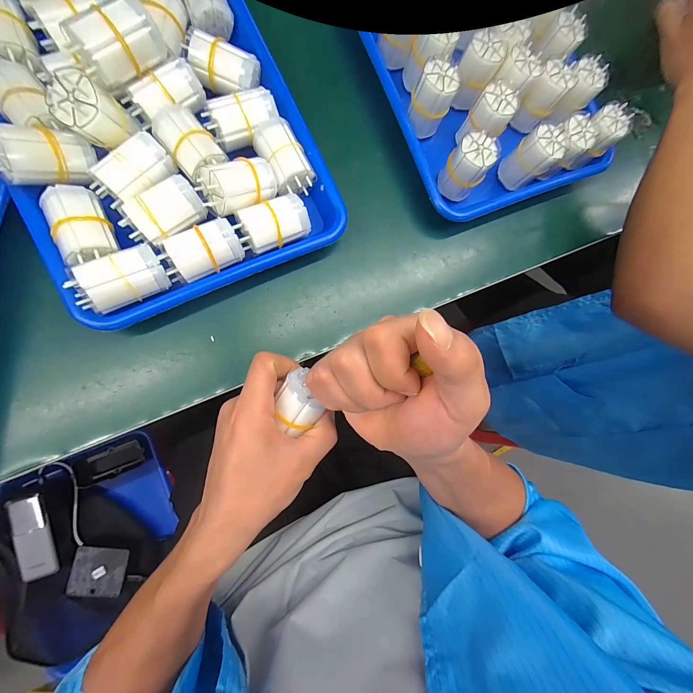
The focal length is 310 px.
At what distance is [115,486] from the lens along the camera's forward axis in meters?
0.539

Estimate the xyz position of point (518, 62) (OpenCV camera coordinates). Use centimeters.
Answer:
(16.9, -28.0, 30.1)

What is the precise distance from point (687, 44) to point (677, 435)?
1.533ft

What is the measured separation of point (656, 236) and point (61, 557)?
90.2 centimetres

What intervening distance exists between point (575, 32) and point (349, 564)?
609mm

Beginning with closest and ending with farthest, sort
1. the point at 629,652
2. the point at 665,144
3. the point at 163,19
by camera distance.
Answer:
the point at 629,652
the point at 163,19
the point at 665,144

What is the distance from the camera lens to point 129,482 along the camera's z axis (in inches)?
21.41

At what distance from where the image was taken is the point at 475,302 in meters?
0.657

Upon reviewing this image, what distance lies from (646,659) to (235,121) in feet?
1.593

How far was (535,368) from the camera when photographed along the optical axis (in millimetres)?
567

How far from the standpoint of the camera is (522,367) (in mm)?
584

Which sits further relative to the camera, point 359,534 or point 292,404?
point 359,534

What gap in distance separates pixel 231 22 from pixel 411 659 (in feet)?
1.884

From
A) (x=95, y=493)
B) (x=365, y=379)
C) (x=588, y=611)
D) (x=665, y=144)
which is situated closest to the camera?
(x=365, y=379)

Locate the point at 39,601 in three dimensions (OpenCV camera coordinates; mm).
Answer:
(-468, 390, 466)

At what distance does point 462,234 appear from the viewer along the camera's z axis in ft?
1.111

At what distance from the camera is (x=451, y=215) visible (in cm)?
32.4

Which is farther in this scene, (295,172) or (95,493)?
(95,493)

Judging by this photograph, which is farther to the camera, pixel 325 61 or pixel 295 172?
pixel 325 61

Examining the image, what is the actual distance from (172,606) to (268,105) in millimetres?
407

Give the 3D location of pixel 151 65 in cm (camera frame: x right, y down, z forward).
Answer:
(-16.2, -23.4, 25.4)

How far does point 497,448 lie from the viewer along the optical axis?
112.1cm

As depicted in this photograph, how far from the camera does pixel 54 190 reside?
0.236 m
